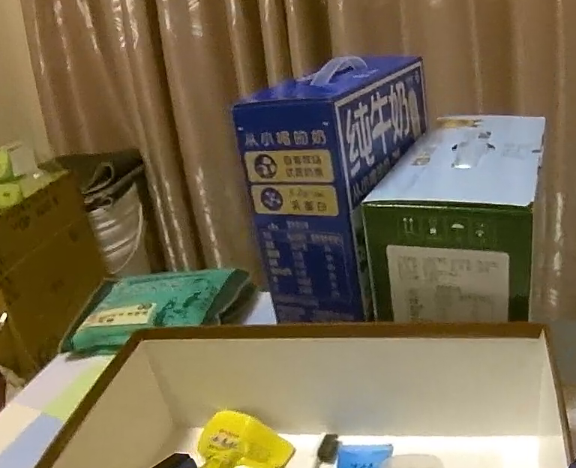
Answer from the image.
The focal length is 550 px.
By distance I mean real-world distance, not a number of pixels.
How far is the spot at x=442, y=431 away from the spot at x=573, y=224? Answer in a sentence.
=> I get 102.2 cm.
depth from camera for the spot at x=567, y=379
Answer in a sentence.
=> The spot at x=567, y=379 sits about 46.7 cm away.
What's nearer the camera in this picture, the spot at x=101, y=157 or the spot at x=70, y=340? Answer in a sentence.
=> The spot at x=70, y=340 is in front.
Is it the spot at x=573, y=224 or the spot at x=457, y=424 that's closer to the camera? Answer in a sentence.
=> It's the spot at x=457, y=424.
